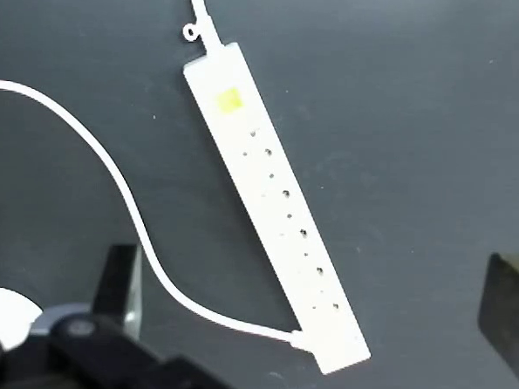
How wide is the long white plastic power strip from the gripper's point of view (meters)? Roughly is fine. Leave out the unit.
0.05
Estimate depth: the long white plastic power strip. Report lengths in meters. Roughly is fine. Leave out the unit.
0.53
